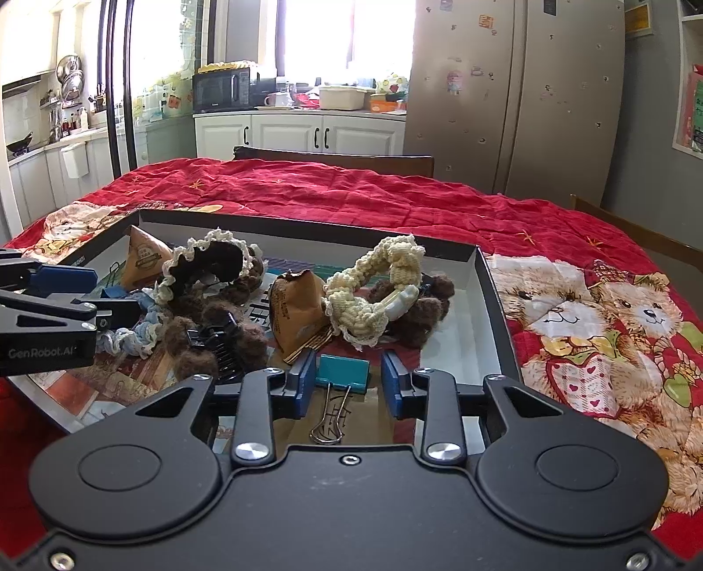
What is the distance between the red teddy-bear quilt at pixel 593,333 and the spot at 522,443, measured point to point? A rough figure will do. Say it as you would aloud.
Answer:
Twenty-three centimetres
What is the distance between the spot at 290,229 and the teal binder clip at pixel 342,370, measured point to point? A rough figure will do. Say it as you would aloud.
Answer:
Fourteen centimetres
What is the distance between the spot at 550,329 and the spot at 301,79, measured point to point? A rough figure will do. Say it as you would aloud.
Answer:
Two hundred twenty-one centimetres
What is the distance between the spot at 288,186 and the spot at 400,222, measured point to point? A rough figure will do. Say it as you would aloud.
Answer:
Seventeen centimetres
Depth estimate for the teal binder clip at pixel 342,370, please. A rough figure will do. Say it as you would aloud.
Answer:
Sixteen centimetres
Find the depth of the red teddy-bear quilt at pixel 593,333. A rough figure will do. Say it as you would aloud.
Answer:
Twenty-one centimetres
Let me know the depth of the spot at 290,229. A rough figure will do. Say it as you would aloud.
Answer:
Twenty-six centimetres
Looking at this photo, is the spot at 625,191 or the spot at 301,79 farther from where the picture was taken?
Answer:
The spot at 301,79
